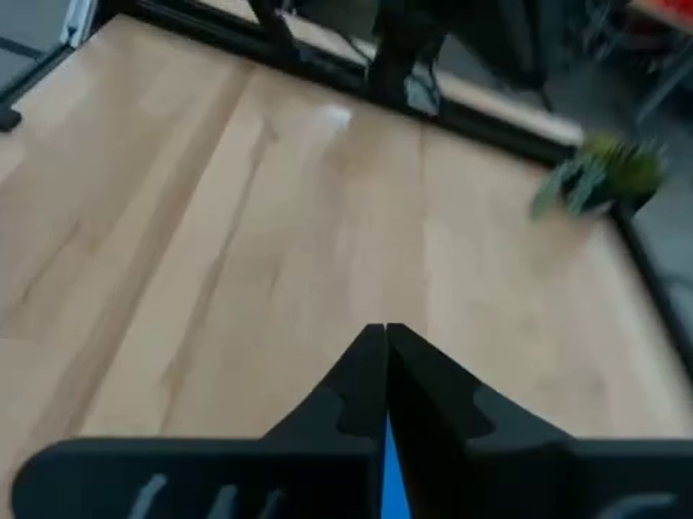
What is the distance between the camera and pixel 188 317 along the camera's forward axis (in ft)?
1.137

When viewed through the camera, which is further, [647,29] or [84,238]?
[647,29]

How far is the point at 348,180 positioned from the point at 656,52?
3.685 meters

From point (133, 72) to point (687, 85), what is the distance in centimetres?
418.6

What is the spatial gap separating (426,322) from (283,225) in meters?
0.160

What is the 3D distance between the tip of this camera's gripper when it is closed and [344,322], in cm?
28.6

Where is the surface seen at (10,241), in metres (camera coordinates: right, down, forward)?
(-0.248, -0.013, 0.337)

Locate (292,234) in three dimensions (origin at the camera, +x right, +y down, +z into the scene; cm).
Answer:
(-5.1, -2.4, 43.8)

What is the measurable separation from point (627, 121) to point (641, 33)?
0.575 metres

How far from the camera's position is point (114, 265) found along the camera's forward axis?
353 millimetres

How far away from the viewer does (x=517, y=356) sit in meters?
0.436

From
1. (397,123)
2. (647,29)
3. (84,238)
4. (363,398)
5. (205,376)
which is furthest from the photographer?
(647,29)

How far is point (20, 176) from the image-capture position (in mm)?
376

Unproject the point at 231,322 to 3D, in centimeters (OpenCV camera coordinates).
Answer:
(-8.8, 4.8, 35.6)

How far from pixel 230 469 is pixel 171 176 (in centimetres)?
43.7

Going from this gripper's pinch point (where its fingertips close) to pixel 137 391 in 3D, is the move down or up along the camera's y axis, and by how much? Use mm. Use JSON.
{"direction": "down", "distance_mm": 67}

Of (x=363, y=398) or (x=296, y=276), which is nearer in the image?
(x=363, y=398)

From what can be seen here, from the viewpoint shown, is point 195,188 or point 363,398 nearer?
point 363,398

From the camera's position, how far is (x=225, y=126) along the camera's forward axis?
0.511m

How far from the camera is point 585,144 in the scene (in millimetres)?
634

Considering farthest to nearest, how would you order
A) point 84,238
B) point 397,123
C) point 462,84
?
point 462,84 → point 397,123 → point 84,238

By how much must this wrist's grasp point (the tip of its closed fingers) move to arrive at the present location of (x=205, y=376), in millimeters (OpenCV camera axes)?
(-106, 63, 213)

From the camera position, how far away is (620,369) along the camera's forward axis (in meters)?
0.472

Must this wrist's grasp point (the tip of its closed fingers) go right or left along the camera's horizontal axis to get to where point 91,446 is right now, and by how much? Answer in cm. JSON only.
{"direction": "left", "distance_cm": 2.8}

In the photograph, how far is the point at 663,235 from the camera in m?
2.519

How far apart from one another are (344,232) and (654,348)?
14.37 inches

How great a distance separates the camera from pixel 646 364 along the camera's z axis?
1.609 ft
